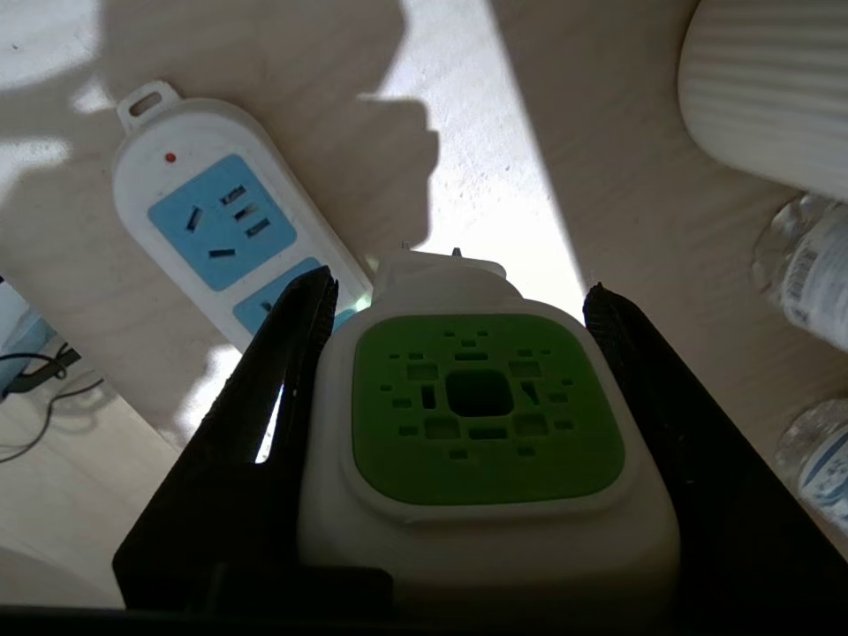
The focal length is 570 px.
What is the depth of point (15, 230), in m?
0.199
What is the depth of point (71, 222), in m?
0.202
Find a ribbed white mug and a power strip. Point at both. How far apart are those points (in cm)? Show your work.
Ribbed white mug: pixel (830, 82), depth ≈ 17.1 cm
Power strip: pixel (218, 213), depth ≈ 18.7 cm
Gap across the image ≈ 19.4 cm
Depth gap = 18.7 − 17.1 = 1.6 cm
Straight-line distance = √(gap across the image² + depth gap²) = √(19.4² + 1.6²) = 19.5 cm
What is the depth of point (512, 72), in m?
0.224
